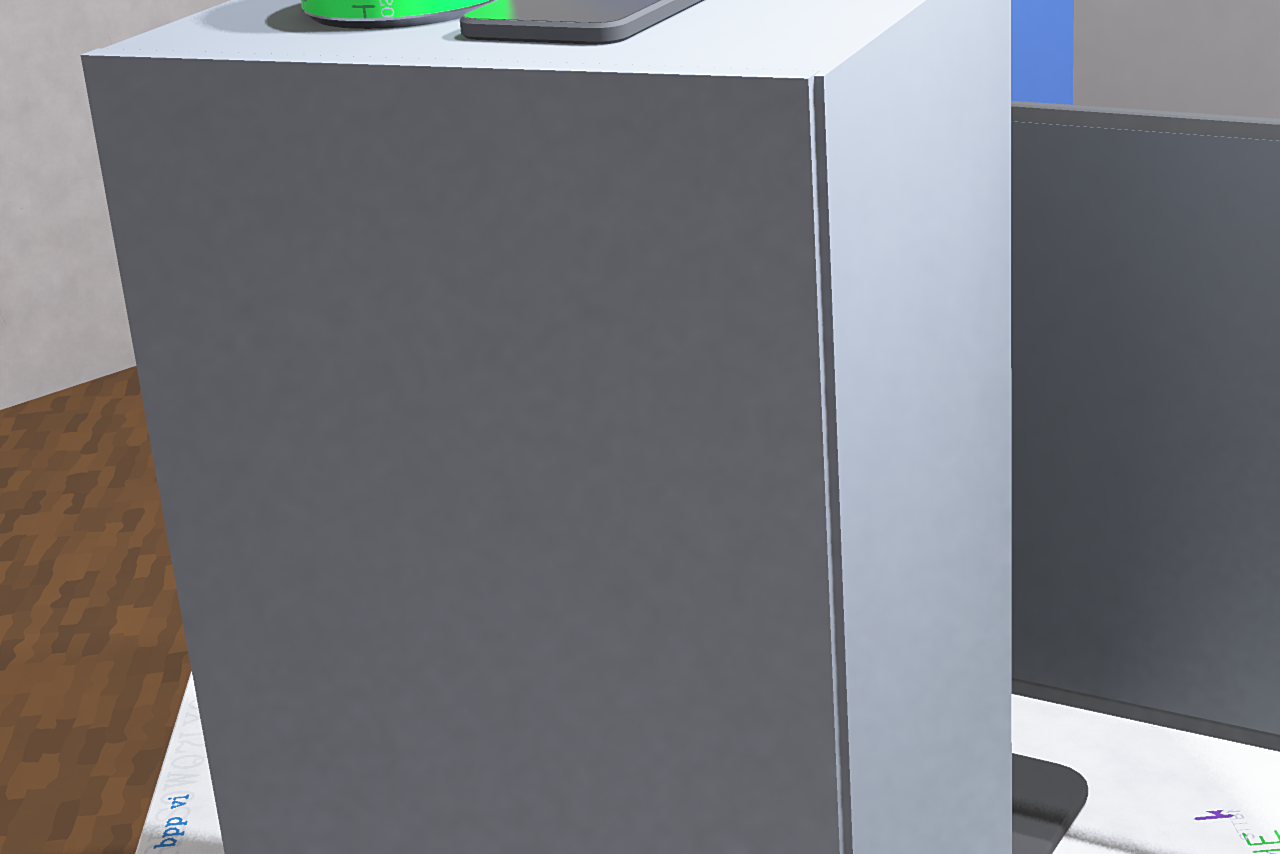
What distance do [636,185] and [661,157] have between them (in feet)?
0.049

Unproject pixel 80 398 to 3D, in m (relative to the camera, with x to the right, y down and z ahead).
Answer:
(-1.053, -0.054, 3.870)

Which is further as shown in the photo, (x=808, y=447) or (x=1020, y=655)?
(x=1020, y=655)

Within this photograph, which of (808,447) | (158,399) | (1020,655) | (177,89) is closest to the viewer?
(808,447)

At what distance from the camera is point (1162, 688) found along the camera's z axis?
3.785ft

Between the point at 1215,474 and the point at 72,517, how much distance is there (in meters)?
2.601

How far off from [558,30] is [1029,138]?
38.4 cm

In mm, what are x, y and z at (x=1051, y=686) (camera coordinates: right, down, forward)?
(239, 150, 1192)

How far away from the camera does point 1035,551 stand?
3.814 ft

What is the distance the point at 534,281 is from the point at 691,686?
173mm

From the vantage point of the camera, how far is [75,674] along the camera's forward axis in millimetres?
2882

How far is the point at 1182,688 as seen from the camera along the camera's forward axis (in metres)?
1.147

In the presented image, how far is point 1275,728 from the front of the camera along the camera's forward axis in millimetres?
1127

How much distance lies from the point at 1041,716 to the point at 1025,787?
103 millimetres

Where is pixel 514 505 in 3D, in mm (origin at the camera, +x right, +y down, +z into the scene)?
(-49, 31, 810)

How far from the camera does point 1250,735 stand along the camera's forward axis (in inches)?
44.76

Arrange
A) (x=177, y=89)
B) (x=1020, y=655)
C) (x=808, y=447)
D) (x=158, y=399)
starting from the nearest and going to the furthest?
(x=808, y=447) < (x=177, y=89) < (x=158, y=399) < (x=1020, y=655)

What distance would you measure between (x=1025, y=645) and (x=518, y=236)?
1.781ft

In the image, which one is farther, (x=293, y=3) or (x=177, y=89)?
(x=293, y=3)

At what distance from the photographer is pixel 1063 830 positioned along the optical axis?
4.113ft

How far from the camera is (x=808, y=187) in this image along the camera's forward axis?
2.315 feet

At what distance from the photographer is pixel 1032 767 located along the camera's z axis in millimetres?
1313

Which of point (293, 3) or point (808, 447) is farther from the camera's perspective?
point (293, 3)
